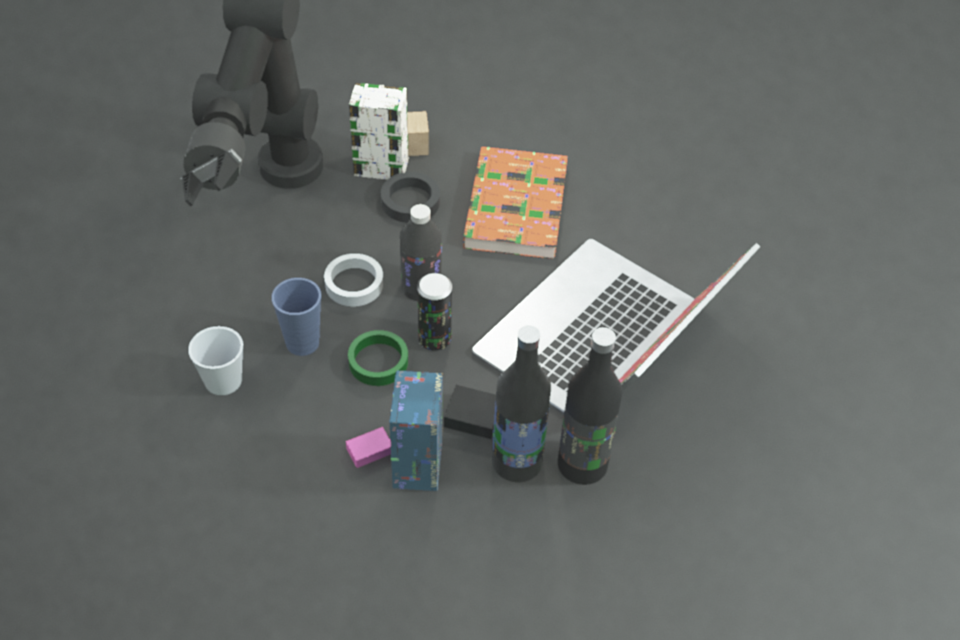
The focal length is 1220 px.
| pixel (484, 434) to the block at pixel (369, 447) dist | 0.6 feet |
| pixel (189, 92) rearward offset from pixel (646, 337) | 1.2 feet |
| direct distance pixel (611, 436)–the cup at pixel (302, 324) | 1.7 feet |
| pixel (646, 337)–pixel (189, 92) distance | 3.4 feet |
